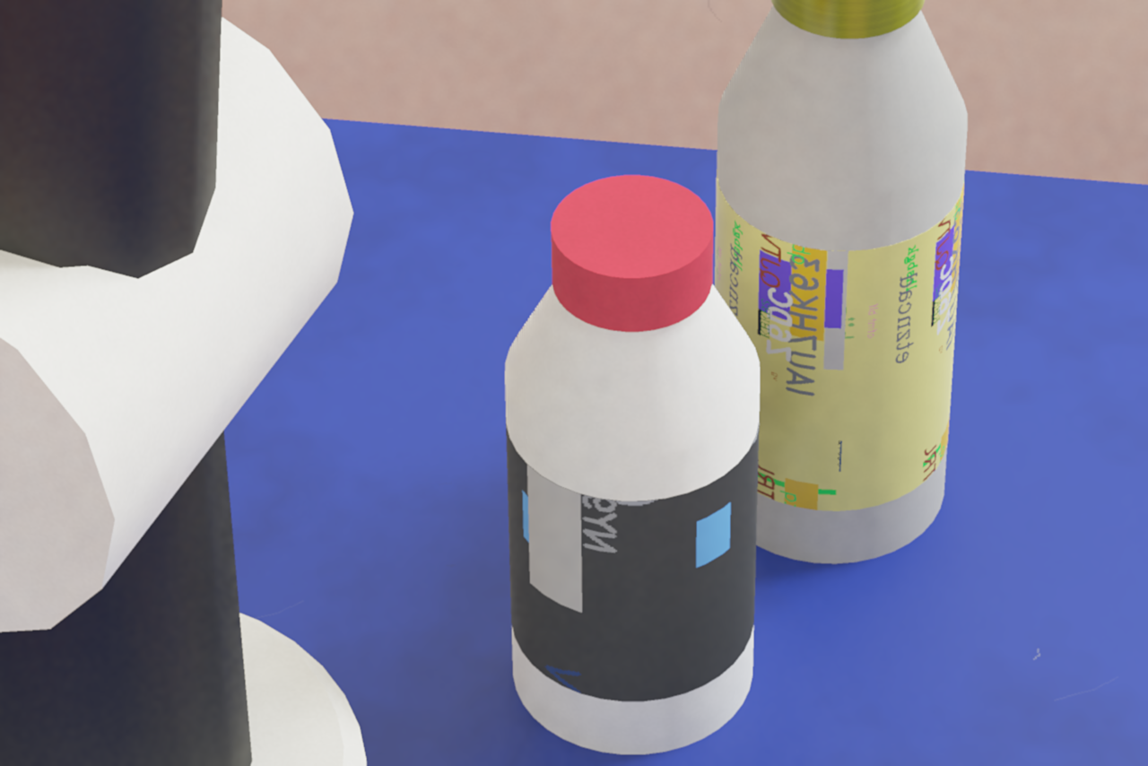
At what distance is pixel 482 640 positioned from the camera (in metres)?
0.876

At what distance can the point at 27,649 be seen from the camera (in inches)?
29.16

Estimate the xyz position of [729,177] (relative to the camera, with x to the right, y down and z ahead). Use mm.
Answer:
(31, -40, 843)

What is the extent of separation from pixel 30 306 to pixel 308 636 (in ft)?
0.702

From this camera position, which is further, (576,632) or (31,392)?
(576,632)

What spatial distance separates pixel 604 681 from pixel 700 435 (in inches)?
2.52

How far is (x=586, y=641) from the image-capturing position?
32.81 inches

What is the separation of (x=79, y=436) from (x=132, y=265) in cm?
3.1

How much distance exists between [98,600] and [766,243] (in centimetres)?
17.3

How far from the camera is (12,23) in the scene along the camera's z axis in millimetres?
648

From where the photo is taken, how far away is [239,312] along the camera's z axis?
71.3 centimetres

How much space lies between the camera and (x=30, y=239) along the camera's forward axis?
67.8 centimetres

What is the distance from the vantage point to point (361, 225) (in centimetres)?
97.7

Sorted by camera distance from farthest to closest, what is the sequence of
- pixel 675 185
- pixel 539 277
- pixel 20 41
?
pixel 539 277 → pixel 675 185 → pixel 20 41

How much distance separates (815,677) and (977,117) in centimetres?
38.3

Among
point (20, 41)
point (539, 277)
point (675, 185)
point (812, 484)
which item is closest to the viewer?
point (20, 41)

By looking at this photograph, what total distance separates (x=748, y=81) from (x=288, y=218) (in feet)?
0.461

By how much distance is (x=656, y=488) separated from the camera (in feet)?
2.640

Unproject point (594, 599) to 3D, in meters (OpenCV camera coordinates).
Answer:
(0.004, 0.042, 0.825)

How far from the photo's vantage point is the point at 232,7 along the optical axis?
1.231 m

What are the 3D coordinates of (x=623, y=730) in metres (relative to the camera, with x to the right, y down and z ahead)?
(0.010, 0.069, 0.847)

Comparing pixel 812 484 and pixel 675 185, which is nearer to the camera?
pixel 675 185
